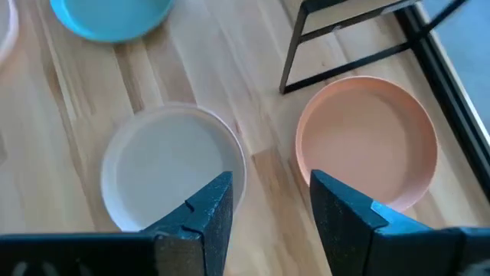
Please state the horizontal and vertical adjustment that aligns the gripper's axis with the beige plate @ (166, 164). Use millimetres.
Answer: 124 millimetres left; 96 millimetres down
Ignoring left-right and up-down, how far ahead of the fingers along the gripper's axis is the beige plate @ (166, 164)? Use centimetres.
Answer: Approximately 20.8 centimetres
